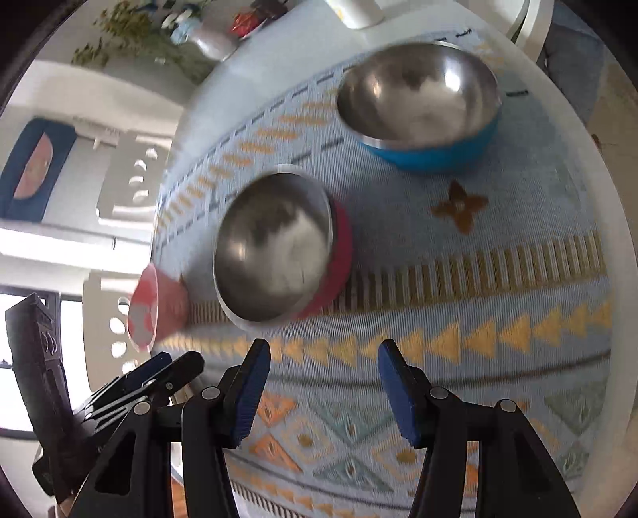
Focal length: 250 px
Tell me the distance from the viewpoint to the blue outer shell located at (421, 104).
Roughly 15.8 cm

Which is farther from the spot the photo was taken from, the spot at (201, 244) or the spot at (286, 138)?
The spot at (201, 244)

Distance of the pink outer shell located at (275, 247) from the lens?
Roughly 21.0 cm

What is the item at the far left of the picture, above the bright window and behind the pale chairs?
A dark blue panel with a pinkish oval

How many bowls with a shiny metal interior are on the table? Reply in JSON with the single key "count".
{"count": 2}

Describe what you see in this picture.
Your black gripper with blue fingertips is reaching over a table covered with a patterned cloth, which holds two metal-lined bowls and a small pink cup, with pale chairs in the background.

